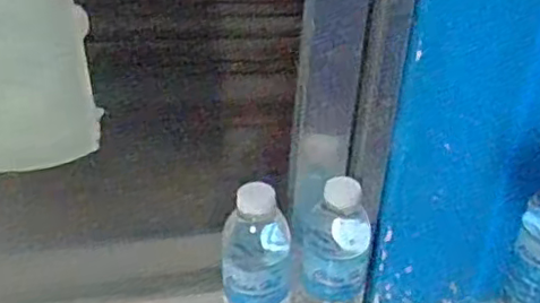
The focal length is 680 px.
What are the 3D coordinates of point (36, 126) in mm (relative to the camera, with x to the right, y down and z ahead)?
(-181, -21, 559)

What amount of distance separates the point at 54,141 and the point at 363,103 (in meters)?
0.26

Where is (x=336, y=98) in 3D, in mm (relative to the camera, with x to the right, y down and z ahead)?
(58, -45, 584)

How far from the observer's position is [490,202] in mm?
662

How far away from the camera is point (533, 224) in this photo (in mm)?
645

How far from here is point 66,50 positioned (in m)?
0.52

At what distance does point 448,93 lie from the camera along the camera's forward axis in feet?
1.99

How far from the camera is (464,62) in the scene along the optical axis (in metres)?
0.60

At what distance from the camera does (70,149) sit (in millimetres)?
573

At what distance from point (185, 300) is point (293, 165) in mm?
164

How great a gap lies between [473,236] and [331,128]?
0.672 feet

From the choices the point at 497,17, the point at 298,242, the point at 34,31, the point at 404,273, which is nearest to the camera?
the point at 34,31

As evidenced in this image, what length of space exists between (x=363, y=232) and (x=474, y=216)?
14.2cm

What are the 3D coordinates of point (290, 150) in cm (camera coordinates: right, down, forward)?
(1.9, -0.1, 61.8)

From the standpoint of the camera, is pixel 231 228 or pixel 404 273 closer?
pixel 231 228

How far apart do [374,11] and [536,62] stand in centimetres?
15.6

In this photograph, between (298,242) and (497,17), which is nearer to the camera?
(497,17)

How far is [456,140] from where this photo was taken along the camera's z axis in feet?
2.09

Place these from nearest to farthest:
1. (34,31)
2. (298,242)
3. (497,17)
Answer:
(34,31), (497,17), (298,242)

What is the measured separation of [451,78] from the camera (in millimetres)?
601

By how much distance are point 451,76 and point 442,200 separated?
0.438ft

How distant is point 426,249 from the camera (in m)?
0.70
